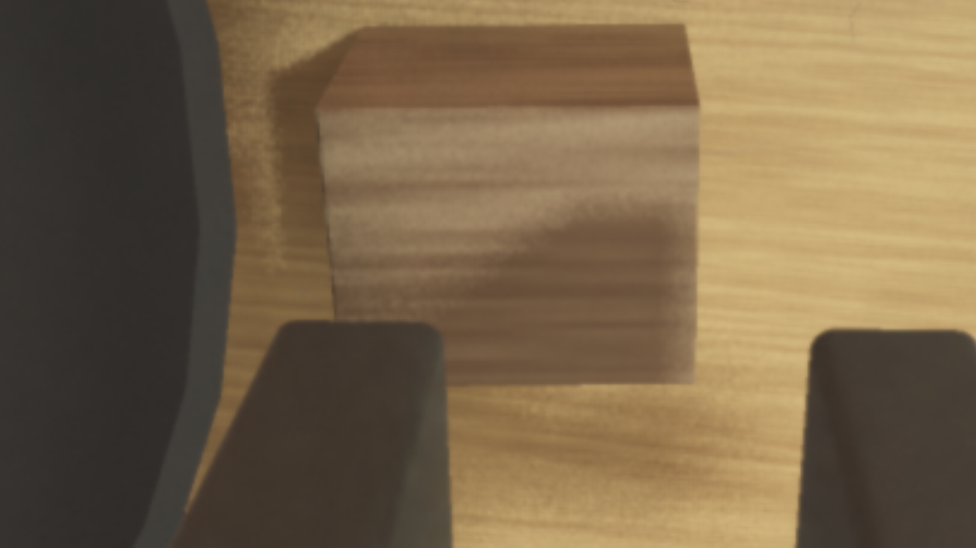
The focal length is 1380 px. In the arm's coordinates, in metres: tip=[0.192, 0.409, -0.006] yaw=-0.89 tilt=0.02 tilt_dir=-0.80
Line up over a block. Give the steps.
Block: at (520, 198)
Where the gripper would land: (619, 192)
Offset right in the picture ≈ -0.010 m
Offset up in the picture ≈ -0.001 m
Picture right, in the arm's axes = (cos(yaw), sin(yaw)) = (cos(-0.89), sin(-0.89)) = (0.629, -0.777)
Picture up, in the arm's axes = (-sin(yaw), cos(yaw)) = (0.777, 0.629)
Move = offset right × picture right + offset up × picture up = -0.010 × (0.629, -0.777) + (-0.001) × (0.777, 0.629) = (-0.007, 0.007) m
Goal = tip + move = (0.192, 0.409) + (-0.007, 0.007) = (0.185, 0.416) m
Length of the move = √((-0.007)² + 0.007²) = 0.010 m
Lined up to begin with (within 0.02 m)? 0.010 < 0.02, so yes
